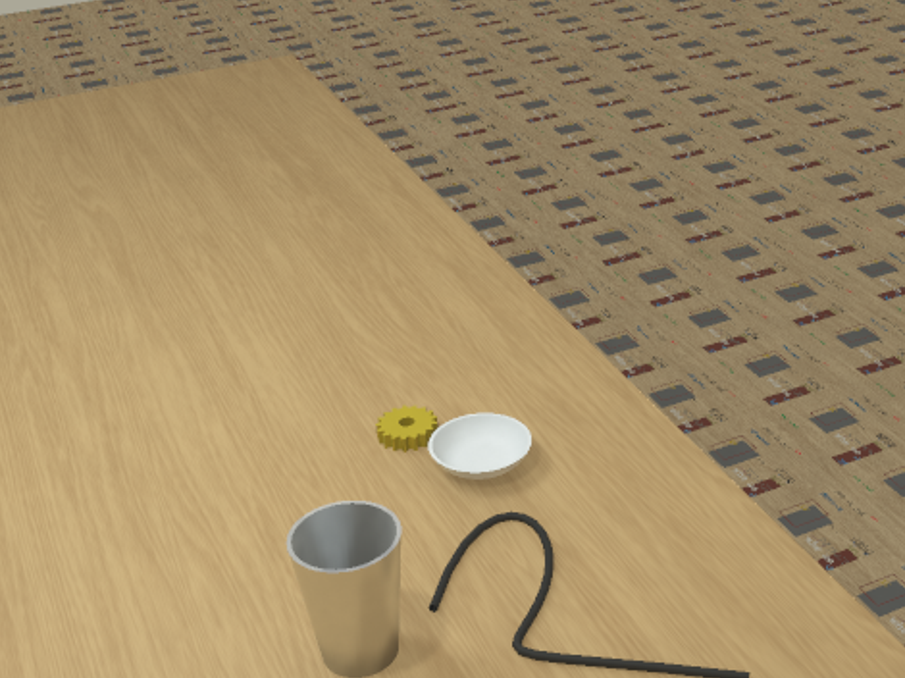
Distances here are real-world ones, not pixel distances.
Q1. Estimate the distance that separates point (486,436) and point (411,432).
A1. 6 cm.

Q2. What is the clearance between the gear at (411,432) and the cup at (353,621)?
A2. 20 cm.

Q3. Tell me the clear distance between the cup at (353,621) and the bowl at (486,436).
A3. 16 cm.

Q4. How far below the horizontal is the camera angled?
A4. 30°.

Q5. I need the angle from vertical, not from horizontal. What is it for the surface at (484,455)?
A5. 90°.

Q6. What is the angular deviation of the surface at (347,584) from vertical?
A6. 6°.

